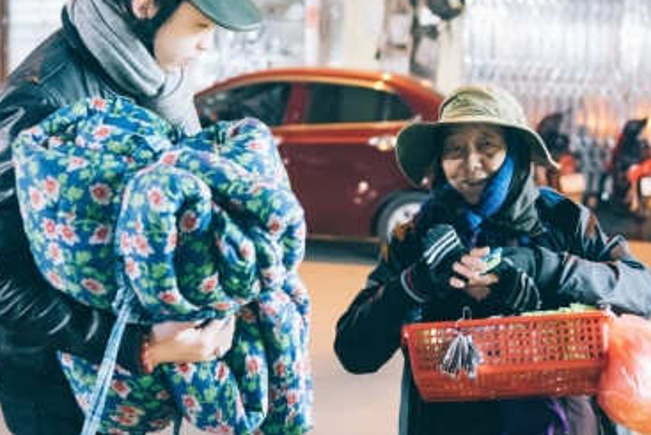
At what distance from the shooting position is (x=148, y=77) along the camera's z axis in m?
3.09

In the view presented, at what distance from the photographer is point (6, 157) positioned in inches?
114

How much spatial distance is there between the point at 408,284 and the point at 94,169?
1.01m

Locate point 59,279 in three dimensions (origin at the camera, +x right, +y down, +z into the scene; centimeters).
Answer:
(-53, 12, 278)

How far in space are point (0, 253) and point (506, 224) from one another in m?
1.30

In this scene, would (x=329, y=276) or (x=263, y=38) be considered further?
(x=263, y=38)

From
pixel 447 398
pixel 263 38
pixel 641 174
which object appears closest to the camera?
pixel 447 398

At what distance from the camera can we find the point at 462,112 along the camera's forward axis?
11.8ft

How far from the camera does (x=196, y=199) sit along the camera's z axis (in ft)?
8.52

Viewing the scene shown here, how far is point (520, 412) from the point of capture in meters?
3.41

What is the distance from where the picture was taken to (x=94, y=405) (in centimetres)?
288

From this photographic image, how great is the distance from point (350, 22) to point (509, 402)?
14082mm

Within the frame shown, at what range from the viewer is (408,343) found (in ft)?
11.0

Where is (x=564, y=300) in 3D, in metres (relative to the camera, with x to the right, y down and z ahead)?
(0.59, 0.21, 3.49)

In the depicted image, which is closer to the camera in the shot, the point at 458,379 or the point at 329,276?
the point at 458,379

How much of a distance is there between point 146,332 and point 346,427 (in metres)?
4.26

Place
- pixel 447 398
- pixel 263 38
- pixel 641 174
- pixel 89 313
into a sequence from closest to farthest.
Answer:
pixel 89 313
pixel 447 398
pixel 641 174
pixel 263 38

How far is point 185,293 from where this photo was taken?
267 cm

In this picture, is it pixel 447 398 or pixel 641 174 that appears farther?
pixel 641 174

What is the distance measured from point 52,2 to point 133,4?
63.7 feet

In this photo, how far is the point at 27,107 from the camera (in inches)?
116

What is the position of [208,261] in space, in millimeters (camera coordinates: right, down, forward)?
(-220, 83, 2628)

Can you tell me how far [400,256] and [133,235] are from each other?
3.93ft
